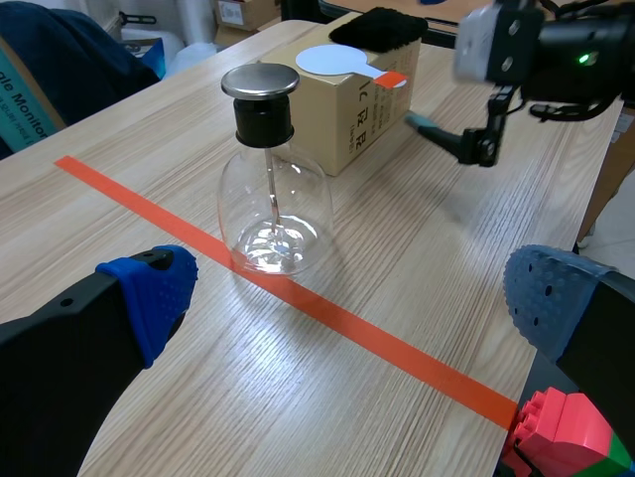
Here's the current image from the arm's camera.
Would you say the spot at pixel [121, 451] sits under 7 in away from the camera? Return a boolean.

False

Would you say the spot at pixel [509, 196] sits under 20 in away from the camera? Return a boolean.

True

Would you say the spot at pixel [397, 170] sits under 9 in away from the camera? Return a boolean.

False

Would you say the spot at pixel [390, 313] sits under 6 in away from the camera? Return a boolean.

False

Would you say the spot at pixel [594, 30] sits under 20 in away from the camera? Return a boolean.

True

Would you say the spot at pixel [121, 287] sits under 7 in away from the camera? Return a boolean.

True

